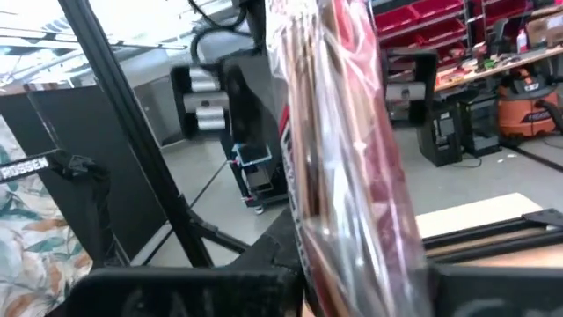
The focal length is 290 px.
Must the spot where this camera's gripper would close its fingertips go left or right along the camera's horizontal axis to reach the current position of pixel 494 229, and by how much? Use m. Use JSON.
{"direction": "right", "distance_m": 0.428}

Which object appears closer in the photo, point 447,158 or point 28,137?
point 28,137

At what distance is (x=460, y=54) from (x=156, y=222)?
3675mm

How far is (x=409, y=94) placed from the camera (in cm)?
19.9

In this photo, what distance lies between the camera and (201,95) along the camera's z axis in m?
0.197

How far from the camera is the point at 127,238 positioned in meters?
2.768

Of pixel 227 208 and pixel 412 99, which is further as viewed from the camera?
pixel 227 208

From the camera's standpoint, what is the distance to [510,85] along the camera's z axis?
2.505 m

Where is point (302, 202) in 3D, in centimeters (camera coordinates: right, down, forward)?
(0.5, 1.0, 7.0)

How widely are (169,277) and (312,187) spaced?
4.1 centimetres

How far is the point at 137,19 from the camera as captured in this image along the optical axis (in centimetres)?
381.2

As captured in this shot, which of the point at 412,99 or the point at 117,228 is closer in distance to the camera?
the point at 412,99

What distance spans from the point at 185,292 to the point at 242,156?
2600 millimetres

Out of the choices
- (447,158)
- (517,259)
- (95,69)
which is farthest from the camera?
(447,158)

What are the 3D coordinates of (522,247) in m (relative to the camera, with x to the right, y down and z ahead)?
(0.457, 0.167, 0.538)

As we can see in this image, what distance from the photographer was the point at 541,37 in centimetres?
266.3

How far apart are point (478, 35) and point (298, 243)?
440.9 cm

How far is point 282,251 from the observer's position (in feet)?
0.213

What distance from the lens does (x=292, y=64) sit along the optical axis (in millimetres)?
75

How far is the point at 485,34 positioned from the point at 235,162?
3.297m

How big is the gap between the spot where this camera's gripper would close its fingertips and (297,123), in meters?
0.047

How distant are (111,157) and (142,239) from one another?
896 millimetres

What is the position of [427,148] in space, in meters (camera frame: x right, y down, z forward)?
(1.414, -0.119, 2.763)

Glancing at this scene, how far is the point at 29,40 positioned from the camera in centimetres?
322.6

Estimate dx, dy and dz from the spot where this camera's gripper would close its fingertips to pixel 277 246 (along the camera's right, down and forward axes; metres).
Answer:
(-0.012, 0.002, -0.042)

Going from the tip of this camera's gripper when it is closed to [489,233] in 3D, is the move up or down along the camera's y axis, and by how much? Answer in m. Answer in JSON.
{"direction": "down", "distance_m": 0.133}

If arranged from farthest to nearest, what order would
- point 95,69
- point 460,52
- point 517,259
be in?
point 460,52 → point 517,259 → point 95,69
